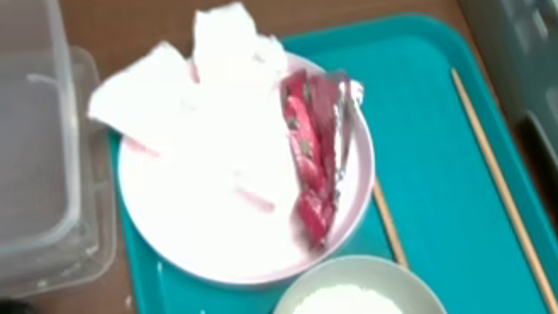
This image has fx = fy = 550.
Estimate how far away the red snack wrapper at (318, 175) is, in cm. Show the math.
Actual size ~ 12.8 cm
Endpoints: (318, 75), (318, 246)
Size in the image = 246 - 75 = 171 px
Distance = focal length * actual size / size in the image = 550 * 12.8 / 171 = 41.2 cm
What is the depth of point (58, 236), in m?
0.296
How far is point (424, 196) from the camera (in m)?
0.430
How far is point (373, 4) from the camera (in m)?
0.500
